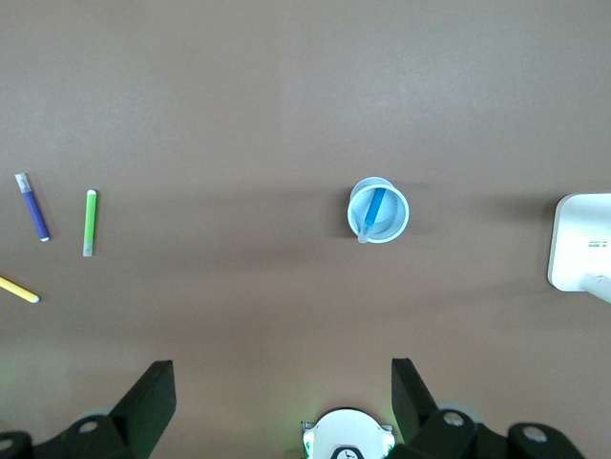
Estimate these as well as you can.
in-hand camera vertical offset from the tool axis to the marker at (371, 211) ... 41 mm up
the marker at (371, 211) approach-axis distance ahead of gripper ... 429 mm
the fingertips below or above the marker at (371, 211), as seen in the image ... below
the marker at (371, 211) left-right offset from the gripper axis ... 116 mm right
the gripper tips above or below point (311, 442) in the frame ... above
